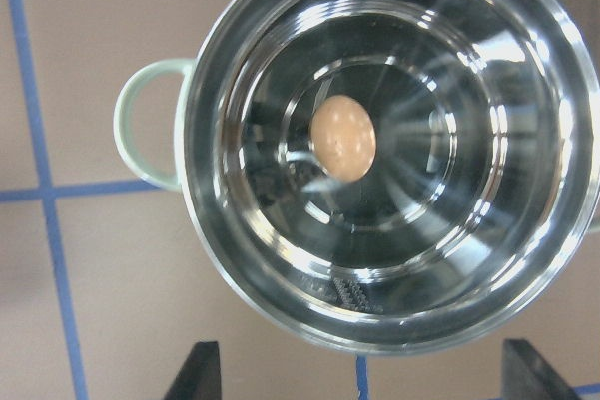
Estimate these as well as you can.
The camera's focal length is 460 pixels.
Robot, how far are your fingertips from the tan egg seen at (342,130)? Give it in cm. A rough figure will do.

19 cm

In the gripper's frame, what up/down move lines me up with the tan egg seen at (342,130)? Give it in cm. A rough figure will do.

up by 8 cm

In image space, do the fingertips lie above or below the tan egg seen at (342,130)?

below

